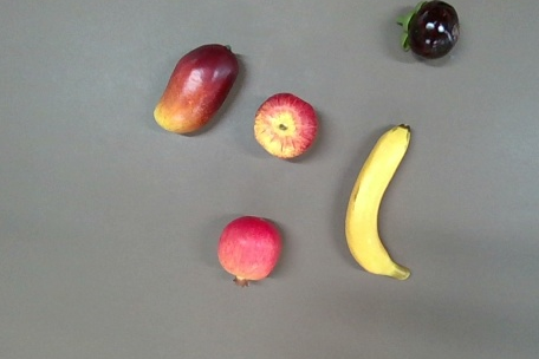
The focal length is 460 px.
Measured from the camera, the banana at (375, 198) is 552 mm away.
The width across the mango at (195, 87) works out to 67 mm.
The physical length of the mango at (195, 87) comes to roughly 113 mm.
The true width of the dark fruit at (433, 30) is 55 mm.
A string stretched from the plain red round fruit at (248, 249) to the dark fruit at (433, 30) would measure 321 mm.
